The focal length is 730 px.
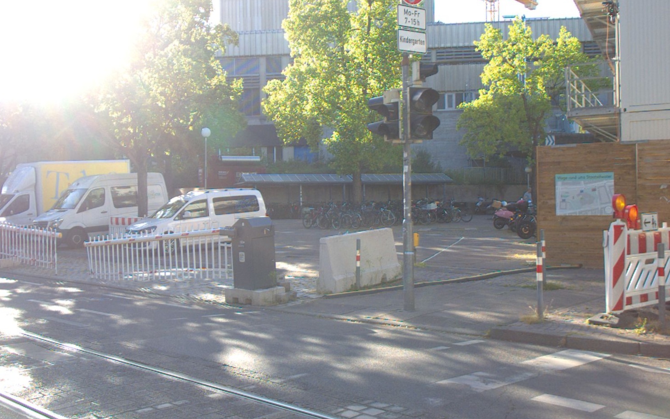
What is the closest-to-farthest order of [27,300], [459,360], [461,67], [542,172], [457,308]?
[459,360] → [457,308] → [27,300] → [542,172] → [461,67]

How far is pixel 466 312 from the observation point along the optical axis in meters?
10.7

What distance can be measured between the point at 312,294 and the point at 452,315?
3.57 m

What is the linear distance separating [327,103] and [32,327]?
27.7m

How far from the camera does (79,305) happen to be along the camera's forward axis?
40.8 feet

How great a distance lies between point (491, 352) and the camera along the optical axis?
26.1 ft

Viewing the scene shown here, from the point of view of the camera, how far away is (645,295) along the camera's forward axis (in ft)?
31.4

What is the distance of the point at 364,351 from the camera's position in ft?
26.7

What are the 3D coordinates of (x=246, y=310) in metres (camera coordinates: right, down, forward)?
(-1.45, 1.57, 11.95)

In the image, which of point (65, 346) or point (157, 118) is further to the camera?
point (157, 118)

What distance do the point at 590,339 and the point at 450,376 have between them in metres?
2.43

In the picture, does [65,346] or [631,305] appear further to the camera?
[631,305]

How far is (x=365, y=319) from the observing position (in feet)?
35.3

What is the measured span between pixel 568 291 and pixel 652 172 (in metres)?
4.37

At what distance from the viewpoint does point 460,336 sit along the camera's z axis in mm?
9184

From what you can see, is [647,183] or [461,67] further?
[461,67]

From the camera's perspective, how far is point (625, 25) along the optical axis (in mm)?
16290

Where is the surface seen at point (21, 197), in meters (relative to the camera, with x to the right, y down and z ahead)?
(-13.23, -0.51, 30.49)

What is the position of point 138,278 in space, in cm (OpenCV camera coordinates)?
(-439, 147, 1626)

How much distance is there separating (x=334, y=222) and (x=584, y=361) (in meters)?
25.3

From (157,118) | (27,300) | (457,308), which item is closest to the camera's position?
(457,308)

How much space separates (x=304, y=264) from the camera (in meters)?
17.9

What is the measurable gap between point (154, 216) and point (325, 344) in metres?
16.0
